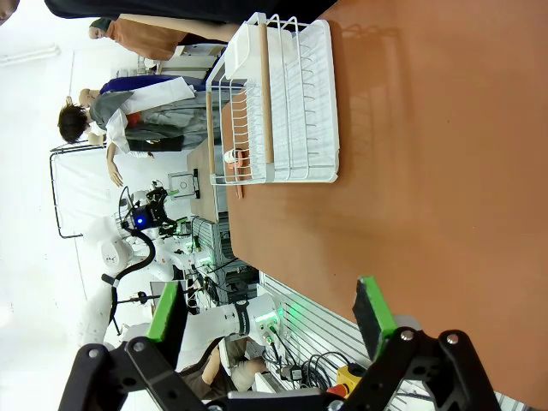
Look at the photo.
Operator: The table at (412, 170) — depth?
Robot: 1.3 ft.
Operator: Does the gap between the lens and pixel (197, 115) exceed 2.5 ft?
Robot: Yep.
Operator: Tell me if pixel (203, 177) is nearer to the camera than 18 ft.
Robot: Yep.
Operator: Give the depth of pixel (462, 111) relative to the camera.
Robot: 1.0 ft.
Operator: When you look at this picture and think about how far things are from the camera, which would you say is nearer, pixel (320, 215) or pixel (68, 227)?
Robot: Pixel (320, 215).
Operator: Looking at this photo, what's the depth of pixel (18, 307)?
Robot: 8.7 ft.
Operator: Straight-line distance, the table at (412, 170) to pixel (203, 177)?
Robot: 6.9 ft.
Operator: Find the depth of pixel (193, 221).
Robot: 9.5 ft.
